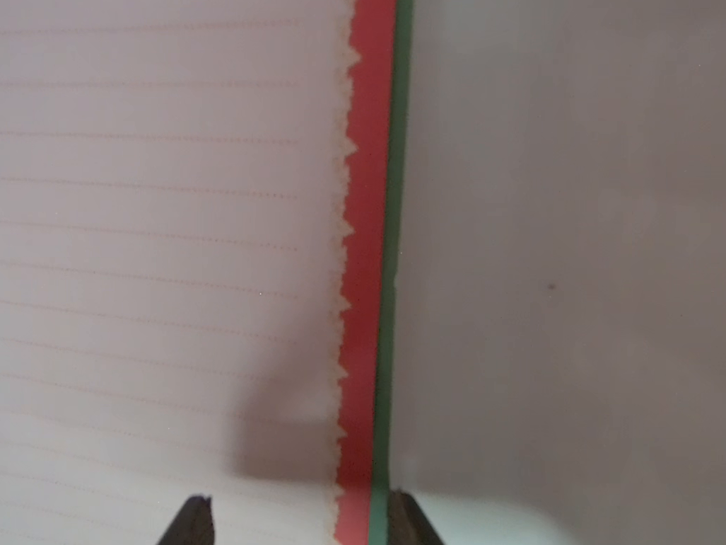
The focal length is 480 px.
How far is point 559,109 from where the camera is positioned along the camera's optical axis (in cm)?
8.2

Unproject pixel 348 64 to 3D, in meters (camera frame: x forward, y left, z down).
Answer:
(0.084, 0.003, -0.035)

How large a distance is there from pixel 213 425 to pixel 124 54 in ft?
0.256

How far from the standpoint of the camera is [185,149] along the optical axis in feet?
0.295

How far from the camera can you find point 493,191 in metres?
0.088

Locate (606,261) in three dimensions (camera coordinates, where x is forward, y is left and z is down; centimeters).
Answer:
(8.9, -4.2, -0.2)

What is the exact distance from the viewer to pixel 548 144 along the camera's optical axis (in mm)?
84

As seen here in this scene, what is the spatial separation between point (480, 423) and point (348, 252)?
4.2 cm

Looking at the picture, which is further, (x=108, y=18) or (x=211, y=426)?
(x=211, y=426)

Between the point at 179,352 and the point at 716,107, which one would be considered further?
the point at 179,352

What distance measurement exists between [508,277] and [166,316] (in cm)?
7.2

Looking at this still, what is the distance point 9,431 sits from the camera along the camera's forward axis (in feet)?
0.376

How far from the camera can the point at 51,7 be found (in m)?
0.083

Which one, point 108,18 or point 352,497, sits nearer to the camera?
point 108,18

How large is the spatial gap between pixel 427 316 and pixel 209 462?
6.3 centimetres

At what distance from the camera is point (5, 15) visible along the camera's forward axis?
0.084 meters

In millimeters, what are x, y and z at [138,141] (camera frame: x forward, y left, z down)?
(90, 46, -25)

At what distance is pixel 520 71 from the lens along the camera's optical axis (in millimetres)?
81

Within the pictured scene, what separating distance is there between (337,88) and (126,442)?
3.68 inches

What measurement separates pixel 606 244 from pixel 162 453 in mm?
106

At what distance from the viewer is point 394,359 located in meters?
0.101
